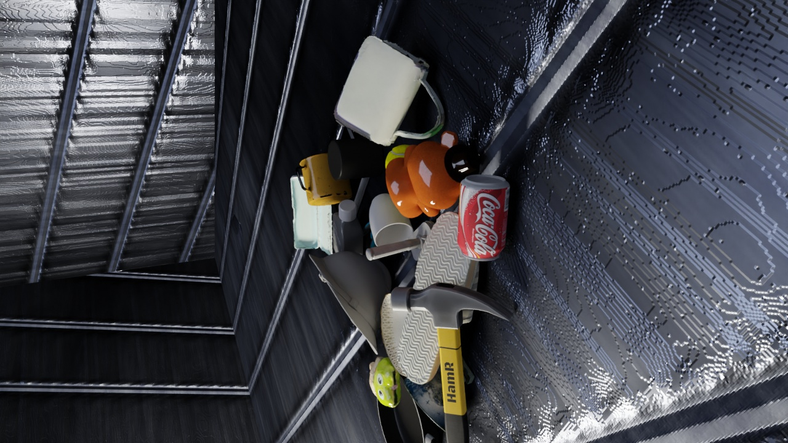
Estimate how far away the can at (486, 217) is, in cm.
74.8
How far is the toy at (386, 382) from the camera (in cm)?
105.7
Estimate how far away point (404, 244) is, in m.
0.91
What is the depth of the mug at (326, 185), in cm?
119.9
